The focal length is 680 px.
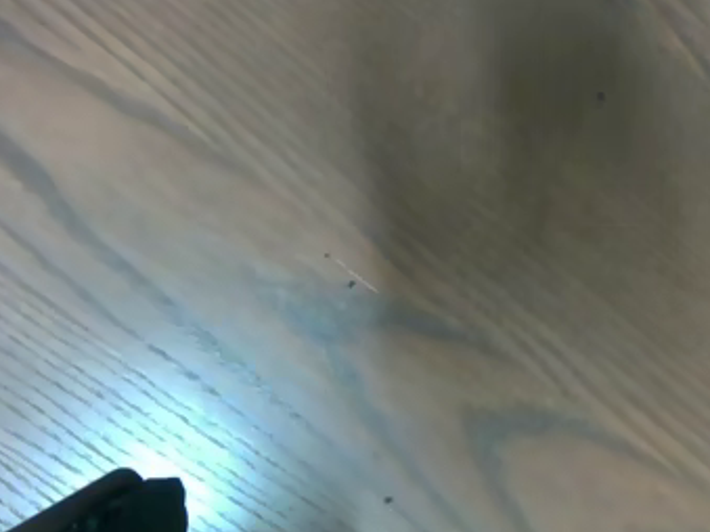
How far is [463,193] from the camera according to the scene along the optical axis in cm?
32.0

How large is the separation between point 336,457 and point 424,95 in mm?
172

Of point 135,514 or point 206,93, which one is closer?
point 135,514

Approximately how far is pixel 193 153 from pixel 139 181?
0.085 feet

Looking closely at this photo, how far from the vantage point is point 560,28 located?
0.329 metres

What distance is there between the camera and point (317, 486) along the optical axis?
1.007 feet

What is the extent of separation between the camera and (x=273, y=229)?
315 mm

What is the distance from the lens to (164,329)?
0.310 m

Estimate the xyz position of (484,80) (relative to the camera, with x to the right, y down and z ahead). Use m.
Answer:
(0.064, -0.090, 0.325)

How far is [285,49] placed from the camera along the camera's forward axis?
0.323m

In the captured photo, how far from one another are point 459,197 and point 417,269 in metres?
0.039

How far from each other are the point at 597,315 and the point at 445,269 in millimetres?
78

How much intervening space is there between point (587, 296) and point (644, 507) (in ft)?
0.347

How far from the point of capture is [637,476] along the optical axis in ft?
1.019

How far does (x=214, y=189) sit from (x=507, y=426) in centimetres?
17.1

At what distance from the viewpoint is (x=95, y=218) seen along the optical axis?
31.3 cm

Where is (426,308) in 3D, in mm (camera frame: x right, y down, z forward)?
(34, 20, 314)

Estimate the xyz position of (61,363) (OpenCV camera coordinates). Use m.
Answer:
(-0.121, 0.041, 0.308)

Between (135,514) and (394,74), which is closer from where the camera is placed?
(135,514)

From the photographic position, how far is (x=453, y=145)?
32.2cm

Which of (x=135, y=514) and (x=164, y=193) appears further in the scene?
(x=164, y=193)
